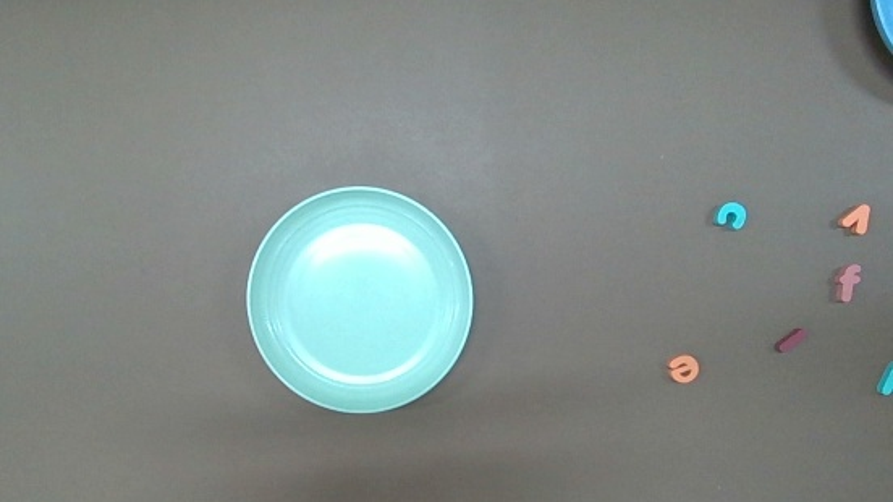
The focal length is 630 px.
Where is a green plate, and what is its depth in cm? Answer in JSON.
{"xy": [359, 293], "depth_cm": 56.6}
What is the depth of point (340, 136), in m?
0.554
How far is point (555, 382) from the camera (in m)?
0.576
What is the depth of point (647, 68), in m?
0.540
